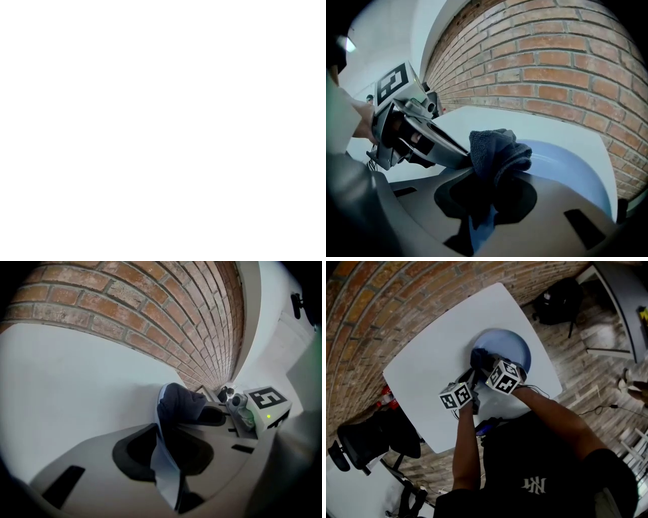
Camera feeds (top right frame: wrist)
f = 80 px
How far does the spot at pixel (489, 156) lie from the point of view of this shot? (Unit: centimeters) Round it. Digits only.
8
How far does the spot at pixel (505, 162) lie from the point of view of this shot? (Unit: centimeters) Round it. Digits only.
9
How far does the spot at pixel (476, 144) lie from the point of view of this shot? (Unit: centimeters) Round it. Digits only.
8
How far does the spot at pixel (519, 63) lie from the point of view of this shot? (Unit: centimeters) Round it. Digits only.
22
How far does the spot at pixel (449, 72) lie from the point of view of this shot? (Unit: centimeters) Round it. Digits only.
53
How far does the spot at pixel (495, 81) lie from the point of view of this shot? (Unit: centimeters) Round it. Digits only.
32
